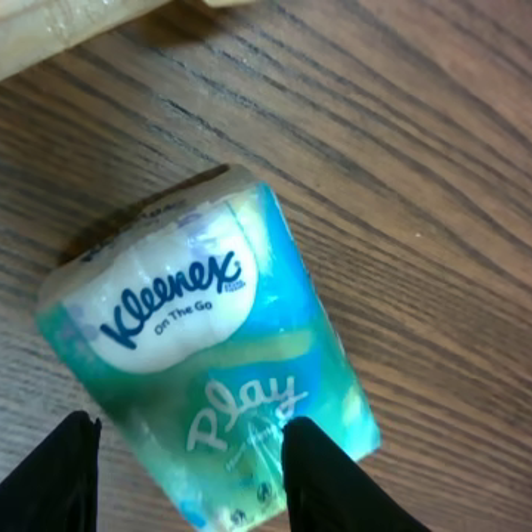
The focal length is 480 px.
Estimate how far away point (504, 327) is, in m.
0.15
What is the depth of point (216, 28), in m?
0.10
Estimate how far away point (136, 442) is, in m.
0.10
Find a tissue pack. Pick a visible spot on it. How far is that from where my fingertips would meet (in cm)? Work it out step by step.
Where the fingertips would meet: pixel (203, 439), depth ≈ 9.5 cm
Tissue pack: pixel (183, 322), depth ≈ 8.8 cm
Forward = object depth − fingertip depth = 8.8 − 9.5 = -0.7 cm
Right of the fingertips ≈ -0.4 cm
Down from the fingertips ≈ -2.4 cm
Straight-line distance = √(forward² + right² + down²) = √((-0.7)² + (-0.4)² + (-2.4)²) = 2.5 cm
